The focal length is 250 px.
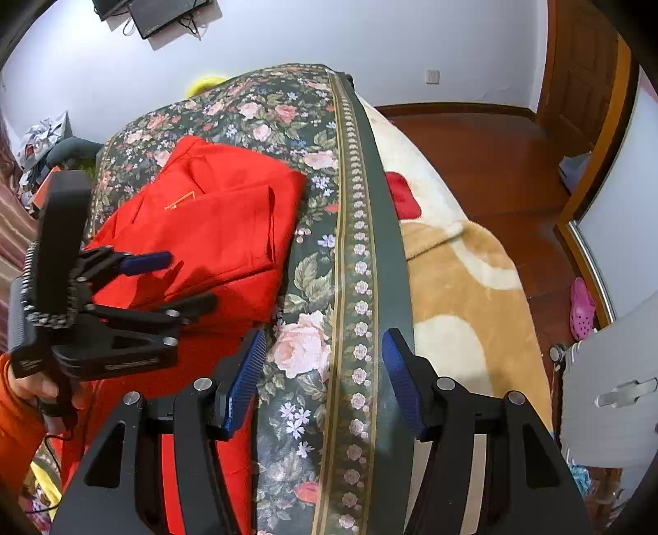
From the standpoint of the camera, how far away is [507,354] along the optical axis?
14.9 centimetres

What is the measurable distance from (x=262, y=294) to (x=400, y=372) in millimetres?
146

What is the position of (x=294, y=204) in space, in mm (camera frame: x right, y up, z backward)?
(-29, 73, -263)

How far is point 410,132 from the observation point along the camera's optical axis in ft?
3.73

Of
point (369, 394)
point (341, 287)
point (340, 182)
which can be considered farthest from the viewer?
point (340, 182)

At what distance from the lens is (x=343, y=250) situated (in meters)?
0.23

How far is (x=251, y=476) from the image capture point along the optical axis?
0.13 meters

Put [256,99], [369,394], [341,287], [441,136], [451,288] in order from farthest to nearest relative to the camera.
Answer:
[441,136] → [256,99] → [341,287] → [451,288] → [369,394]

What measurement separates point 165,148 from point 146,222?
13.53 inches

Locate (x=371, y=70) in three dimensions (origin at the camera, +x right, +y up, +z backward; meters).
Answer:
(0.266, 1.073, -1.008)

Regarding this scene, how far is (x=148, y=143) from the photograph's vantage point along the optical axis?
46.5cm

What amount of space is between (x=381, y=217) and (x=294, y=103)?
0.34 metres

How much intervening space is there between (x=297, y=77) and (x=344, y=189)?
40.3cm

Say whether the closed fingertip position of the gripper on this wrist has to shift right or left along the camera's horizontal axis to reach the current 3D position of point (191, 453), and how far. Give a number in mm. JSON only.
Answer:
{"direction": "left", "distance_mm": 35}

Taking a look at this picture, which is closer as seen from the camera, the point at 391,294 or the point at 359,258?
the point at 391,294

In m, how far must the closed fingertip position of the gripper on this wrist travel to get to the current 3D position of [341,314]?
0.07

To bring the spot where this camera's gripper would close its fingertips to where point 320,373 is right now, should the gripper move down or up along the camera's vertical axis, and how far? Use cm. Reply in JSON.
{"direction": "down", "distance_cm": 3.9}

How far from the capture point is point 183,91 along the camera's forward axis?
0.96 metres

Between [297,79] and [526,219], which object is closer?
[297,79]

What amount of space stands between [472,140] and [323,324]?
139.7 centimetres

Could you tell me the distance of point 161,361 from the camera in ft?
0.39

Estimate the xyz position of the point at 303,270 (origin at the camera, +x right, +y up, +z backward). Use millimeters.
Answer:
(-17, 2, -231)

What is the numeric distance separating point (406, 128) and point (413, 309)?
1327mm

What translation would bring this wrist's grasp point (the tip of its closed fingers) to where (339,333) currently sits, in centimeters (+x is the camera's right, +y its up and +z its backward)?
(1.3, -1.1, -6.2)

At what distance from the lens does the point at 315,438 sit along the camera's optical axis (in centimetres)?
15.1

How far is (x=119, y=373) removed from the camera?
3.97 inches

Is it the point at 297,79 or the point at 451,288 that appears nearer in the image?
the point at 451,288
